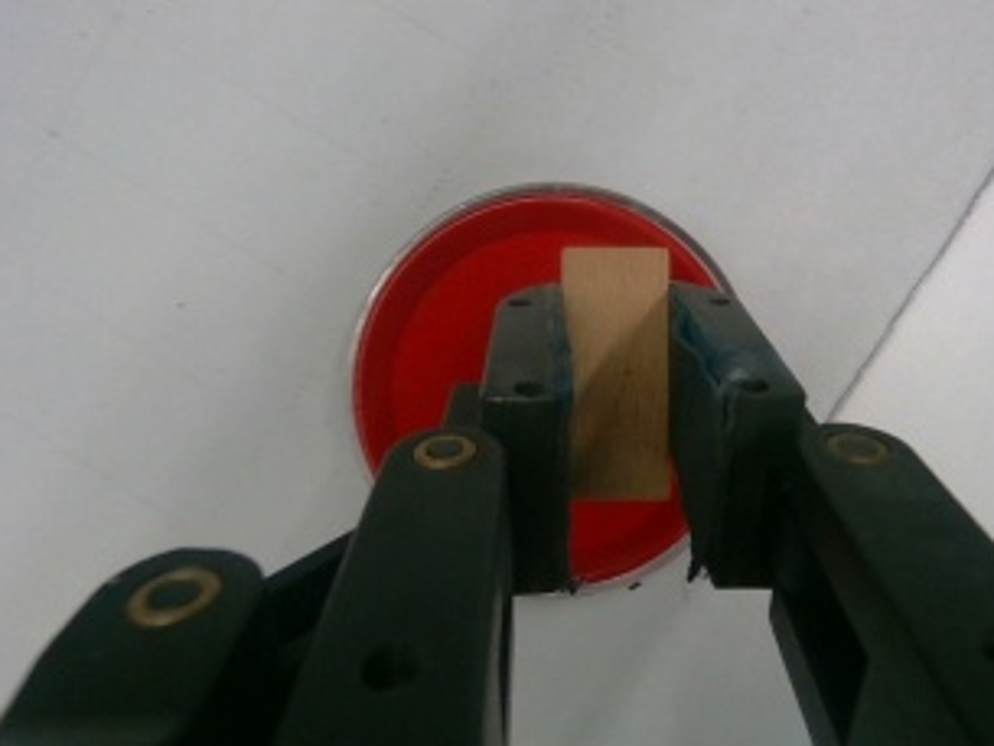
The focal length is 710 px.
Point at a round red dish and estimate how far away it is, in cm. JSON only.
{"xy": [487, 252], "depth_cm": 13.7}
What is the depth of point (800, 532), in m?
0.075
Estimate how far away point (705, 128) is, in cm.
14.7
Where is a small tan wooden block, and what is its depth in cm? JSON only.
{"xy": [614, 275], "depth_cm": 10.2}
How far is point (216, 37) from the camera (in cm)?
15.4
